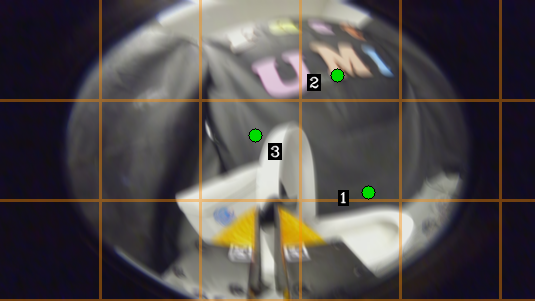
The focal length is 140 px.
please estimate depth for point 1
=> Approx. 24.1 inches
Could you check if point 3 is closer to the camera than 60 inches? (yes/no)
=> Yes
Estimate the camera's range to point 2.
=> Approx. 21.6 inches
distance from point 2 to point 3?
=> Approx. 23.6 inches
